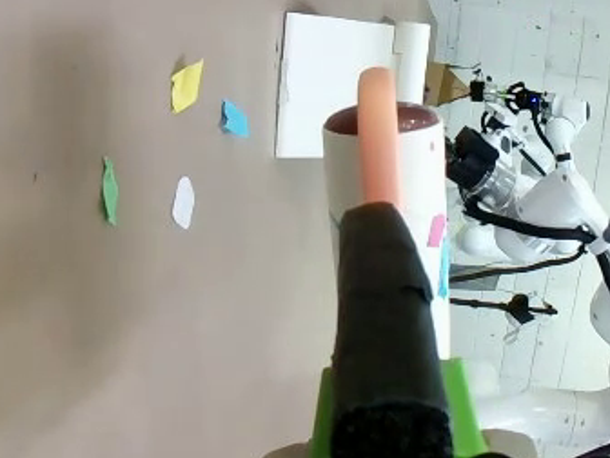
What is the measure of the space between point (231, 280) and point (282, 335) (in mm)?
161

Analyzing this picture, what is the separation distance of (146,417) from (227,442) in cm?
14.6

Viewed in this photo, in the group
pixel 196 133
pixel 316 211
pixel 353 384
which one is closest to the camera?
pixel 353 384

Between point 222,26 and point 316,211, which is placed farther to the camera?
point 316,211

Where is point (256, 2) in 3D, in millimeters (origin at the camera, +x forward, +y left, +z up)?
(379, 31, 135)

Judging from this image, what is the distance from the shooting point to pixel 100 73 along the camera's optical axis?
0.23 m

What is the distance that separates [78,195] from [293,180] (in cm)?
30.5

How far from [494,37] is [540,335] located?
193.4 centimetres

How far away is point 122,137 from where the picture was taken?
10.15 inches

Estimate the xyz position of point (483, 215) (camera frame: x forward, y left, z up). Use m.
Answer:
(1.030, -0.288, 0.023)

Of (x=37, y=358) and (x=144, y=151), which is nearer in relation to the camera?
(x=37, y=358)

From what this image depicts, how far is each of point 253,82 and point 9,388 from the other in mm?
251

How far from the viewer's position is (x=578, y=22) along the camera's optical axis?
3.75 metres

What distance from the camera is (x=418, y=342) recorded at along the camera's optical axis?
119mm

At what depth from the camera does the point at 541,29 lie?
150.90 inches

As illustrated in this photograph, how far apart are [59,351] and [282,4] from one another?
0.945 feet

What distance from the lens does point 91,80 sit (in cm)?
22.7

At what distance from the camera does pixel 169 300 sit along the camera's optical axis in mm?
323

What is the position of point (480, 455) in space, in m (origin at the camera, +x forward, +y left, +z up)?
(0.104, -0.029, -0.039)

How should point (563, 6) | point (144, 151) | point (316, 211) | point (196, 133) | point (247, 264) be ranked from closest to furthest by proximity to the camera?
point (144, 151)
point (196, 133)
point (247, 264)
point (316, 211)
point (563, 6)

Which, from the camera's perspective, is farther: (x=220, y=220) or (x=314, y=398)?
(x=314, y=398)

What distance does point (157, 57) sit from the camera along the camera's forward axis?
0.895 ft

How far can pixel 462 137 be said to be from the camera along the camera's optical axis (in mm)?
1012
